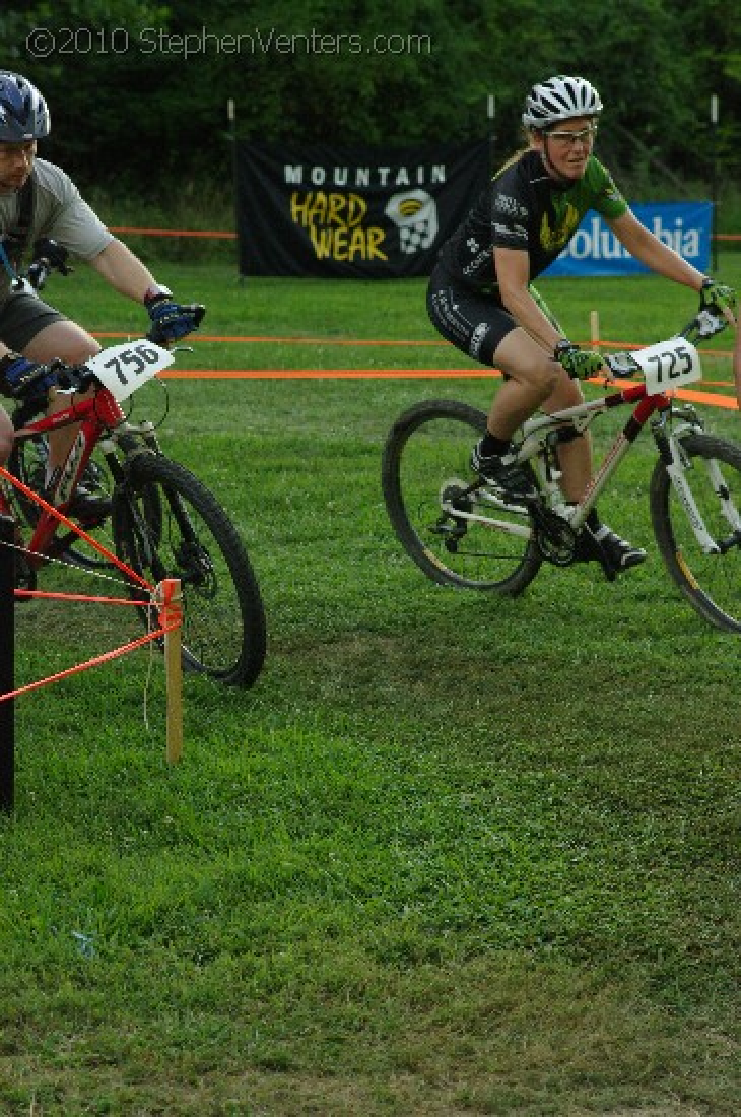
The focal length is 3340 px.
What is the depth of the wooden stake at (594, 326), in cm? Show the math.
Endpoints: (594, 310), (594, 348)
Physical size ~ 33.7 cm
Size in pixels = 348 - 310 = 38 px
Distance = focal length * physical size / size in pixels = 3340 * 33.7 / 38 = 2962.1 cm
